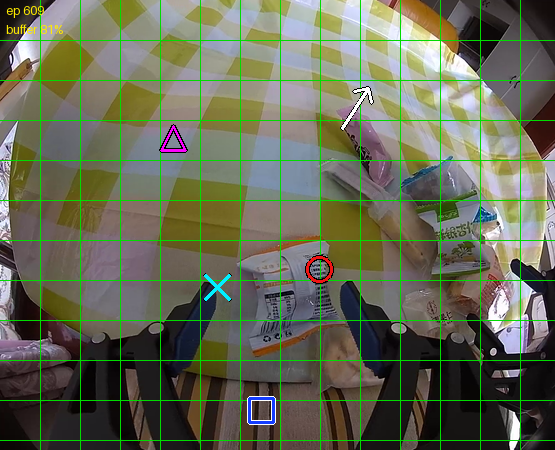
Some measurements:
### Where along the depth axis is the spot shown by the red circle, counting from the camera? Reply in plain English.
Estimated at 4.7 inches.

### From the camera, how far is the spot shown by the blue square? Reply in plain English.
Its depth is about 3.6 inches.

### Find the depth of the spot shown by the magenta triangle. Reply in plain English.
6.5 inches, roughly.

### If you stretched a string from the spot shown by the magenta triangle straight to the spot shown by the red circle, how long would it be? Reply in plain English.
6.4 inches

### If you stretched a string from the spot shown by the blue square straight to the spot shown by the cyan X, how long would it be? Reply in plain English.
It comes to 3.3 inches.

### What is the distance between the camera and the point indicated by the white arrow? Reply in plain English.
Roughly 10.8 inches.

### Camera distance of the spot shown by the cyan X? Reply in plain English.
That's 5.1 inches.

